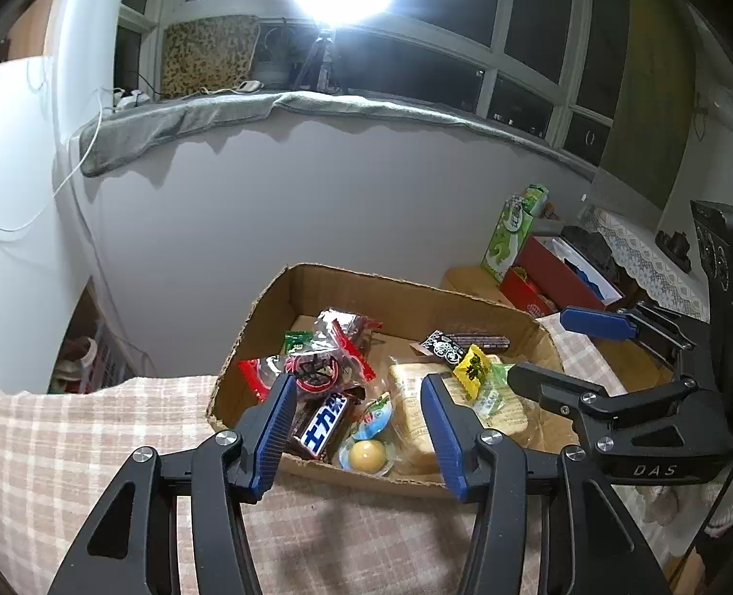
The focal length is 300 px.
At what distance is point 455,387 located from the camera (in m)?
0.217

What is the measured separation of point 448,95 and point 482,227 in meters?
0.912

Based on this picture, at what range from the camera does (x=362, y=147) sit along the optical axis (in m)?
0.547

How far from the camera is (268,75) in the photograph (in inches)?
31.33

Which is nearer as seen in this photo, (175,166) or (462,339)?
(462,339)

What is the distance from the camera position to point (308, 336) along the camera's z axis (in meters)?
0.245

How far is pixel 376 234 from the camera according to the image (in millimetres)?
697

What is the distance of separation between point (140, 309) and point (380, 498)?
0.702 m

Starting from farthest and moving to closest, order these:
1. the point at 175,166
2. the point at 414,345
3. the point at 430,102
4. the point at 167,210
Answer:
the point at 430,102 → the point at 167,210 → the point at 175,166 → the point at 414,345

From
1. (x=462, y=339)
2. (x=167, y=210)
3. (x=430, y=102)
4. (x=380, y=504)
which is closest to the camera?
(x=380, y=504)

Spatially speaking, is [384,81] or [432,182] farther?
[384,81]

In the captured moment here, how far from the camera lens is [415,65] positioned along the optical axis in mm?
1061

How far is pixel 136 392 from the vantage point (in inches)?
7.66

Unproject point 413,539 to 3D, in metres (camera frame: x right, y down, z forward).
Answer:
(0.034, 0.170, 0.155)

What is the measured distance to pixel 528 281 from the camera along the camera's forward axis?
0.754 meters

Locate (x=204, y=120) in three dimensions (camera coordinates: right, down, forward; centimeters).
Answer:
(-28.1, -31.3, 39.5)

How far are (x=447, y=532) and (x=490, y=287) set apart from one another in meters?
0.782

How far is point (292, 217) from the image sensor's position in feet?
1.947

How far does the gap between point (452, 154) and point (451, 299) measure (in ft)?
1.662

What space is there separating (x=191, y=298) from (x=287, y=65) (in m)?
0.877

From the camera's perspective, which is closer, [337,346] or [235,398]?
[235,398]

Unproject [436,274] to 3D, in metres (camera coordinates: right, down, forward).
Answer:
(0.208, -0.069, 0.870)

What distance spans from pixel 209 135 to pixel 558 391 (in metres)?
0.589
